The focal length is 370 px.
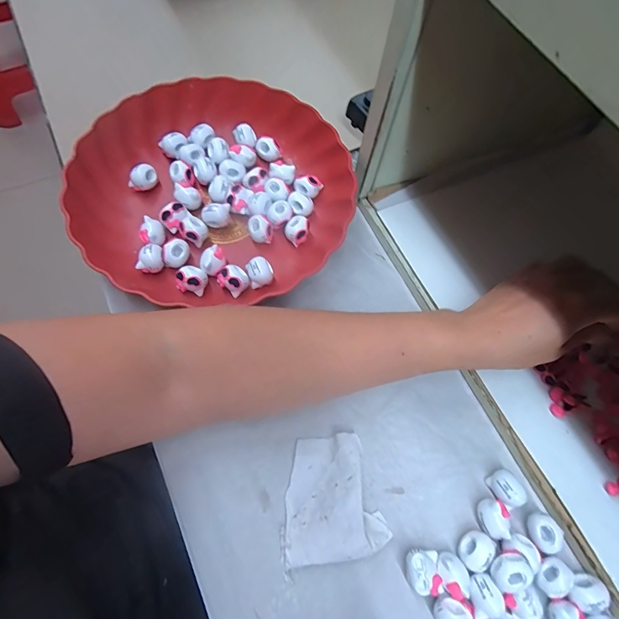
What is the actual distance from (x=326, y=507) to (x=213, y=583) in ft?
0.30

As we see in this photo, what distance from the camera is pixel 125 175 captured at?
0.36 m

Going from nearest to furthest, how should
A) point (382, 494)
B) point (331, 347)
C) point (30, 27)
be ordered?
point (331, 347)
point (382, 494)
point (30, 27)

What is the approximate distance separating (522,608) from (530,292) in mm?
214

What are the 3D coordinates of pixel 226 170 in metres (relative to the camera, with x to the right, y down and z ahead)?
(-0.081, -0.137, 0.366)

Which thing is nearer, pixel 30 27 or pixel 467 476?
pixel 467 476

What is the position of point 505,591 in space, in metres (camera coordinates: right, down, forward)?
(0.130, 0.187, 0.246)

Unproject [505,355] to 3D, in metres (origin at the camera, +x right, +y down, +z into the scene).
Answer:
(0.133, 0.031, 0.252)

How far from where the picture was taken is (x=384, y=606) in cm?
25.6

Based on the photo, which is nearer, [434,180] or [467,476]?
[467,476]

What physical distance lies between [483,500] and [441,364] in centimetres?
11.6

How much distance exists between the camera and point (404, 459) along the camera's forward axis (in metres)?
0.30

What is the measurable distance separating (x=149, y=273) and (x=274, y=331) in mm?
152

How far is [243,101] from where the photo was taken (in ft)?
1.25

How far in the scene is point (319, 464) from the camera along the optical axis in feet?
0.95

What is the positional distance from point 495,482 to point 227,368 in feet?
0.72

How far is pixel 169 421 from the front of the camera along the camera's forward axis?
234mm

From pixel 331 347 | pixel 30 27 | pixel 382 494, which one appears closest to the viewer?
pixel 331 347

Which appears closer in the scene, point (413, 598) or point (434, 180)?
point (413, 598)

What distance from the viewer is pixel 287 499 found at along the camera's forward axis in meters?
0.28

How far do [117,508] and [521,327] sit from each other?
1.176 ft

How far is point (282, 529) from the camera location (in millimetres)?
267

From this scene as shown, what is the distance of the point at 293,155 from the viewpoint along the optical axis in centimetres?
39.7
